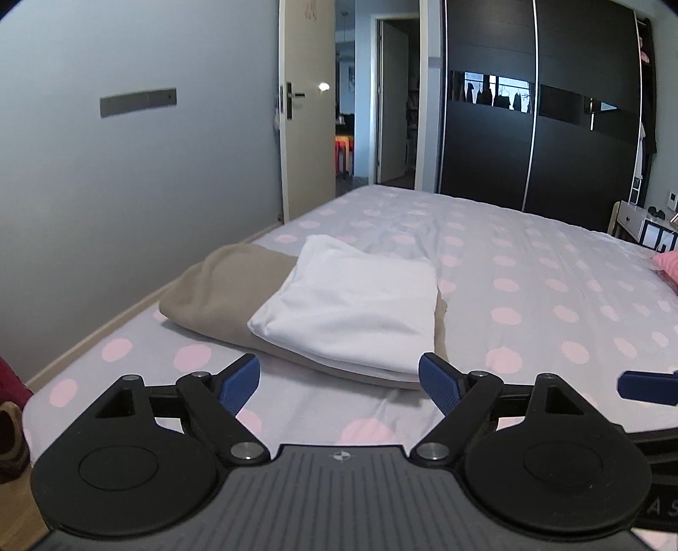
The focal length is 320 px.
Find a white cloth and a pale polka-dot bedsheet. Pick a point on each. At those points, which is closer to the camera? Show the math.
White cloth: at (351, 310), depth: about 46.0 cm
Pale polka-dot bedsheet: at (540, 295), depth: about 68.2 cm
Compare the depths: 46.0 < 68.2
Closer: white cloth
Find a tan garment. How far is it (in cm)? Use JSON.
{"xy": [217, 295], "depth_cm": 55.1}
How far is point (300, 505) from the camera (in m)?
0.045
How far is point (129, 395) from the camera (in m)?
0.080
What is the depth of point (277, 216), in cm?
227.2
